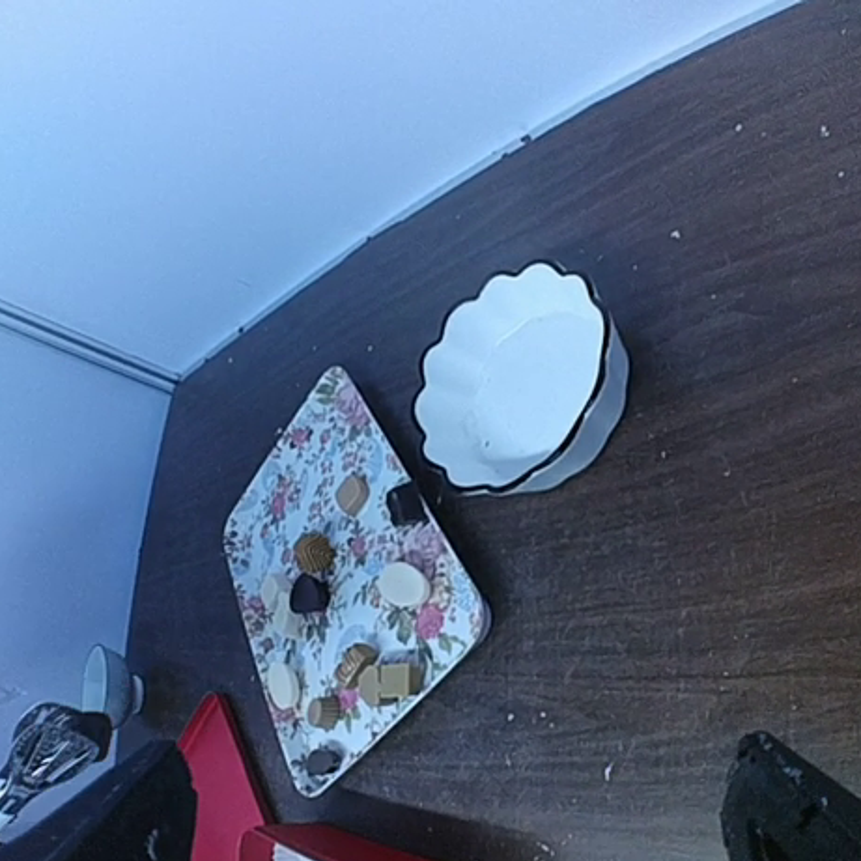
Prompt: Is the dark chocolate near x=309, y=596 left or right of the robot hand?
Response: Left, as far as I can tell.

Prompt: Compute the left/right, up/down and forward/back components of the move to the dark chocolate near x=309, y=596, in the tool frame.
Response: Move 10.5 cm to the left, 19.7 cm down and 30.6 cm forward.

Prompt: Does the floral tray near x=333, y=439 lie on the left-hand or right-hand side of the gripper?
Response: The answer is left.

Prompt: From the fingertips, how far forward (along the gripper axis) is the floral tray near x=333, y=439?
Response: Roughly 41.9 cm.

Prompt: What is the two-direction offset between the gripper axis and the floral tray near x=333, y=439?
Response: The in-plane displacement from the gripper axis to the floral tray near x=333, y=439 amounts to 9.9 cm to the left and 11.9 cm down.

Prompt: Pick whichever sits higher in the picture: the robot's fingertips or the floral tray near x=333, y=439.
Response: In the picture, the floral tray near x=333, y=439 appears higher than the robot's fingertips.

